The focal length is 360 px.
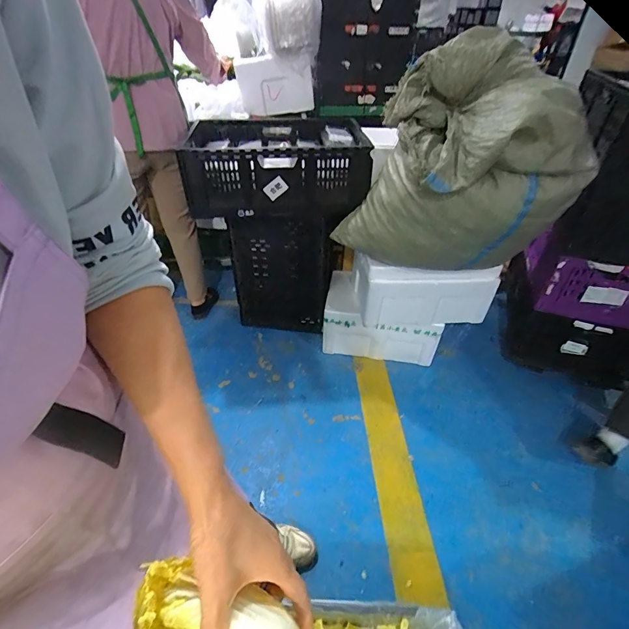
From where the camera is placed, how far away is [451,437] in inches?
50.26

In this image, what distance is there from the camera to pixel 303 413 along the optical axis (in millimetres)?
1337

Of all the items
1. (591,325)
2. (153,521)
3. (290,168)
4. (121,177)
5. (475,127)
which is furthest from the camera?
(591,325)

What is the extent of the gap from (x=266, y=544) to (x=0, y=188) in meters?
0.29

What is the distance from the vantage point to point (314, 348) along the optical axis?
60.20 inches

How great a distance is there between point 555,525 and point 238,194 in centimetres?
138.0

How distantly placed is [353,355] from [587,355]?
0.86 meters

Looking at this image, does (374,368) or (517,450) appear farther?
(374,368)

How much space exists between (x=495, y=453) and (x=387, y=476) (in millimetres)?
395

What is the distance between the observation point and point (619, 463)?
1.16 metres

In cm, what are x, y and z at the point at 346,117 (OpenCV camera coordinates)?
(12.1, -73.6, 135.6)

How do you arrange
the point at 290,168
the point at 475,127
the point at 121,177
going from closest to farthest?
the point at 121,177 < the point at 475,127 < the point at 290,168

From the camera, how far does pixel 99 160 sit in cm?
23.8

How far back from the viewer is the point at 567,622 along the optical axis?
35.49 inches

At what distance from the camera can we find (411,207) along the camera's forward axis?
974 millimetres

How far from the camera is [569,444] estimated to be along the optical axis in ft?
4.07

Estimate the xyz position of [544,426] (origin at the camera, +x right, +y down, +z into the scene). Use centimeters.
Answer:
(82.3, 40.0, 130.1)

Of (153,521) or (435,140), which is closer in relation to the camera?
(153,521)

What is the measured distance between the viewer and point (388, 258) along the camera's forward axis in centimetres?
113.5

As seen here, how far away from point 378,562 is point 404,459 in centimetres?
31.3

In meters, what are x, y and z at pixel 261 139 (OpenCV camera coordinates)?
(-0.198, -0.653, 1.354)

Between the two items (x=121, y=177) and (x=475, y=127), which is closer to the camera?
(x=121, y=177)

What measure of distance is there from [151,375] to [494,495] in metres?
1.18
